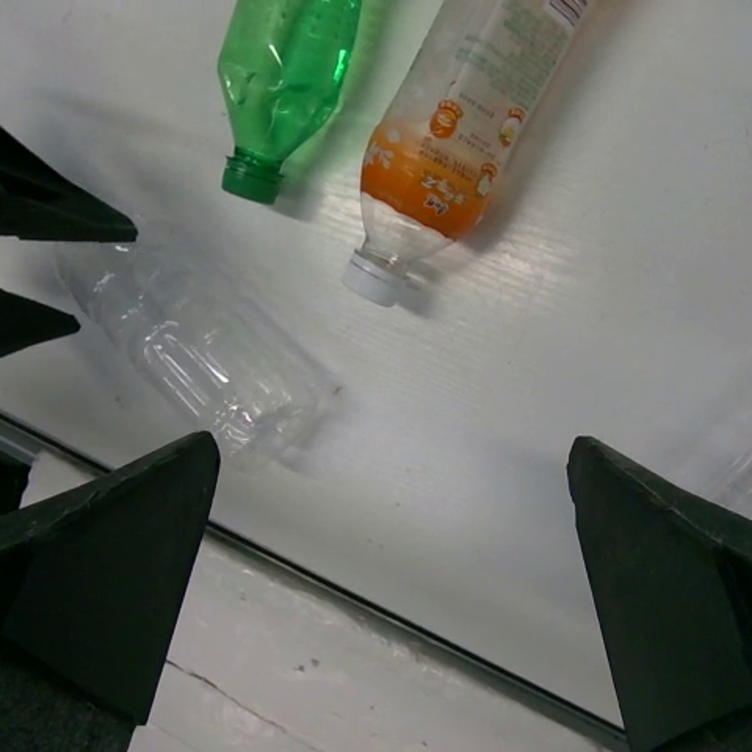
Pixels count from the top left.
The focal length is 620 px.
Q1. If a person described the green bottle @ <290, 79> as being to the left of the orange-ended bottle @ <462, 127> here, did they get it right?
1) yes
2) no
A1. 1)

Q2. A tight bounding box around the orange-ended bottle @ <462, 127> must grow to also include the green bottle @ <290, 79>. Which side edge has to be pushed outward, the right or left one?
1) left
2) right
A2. 1)

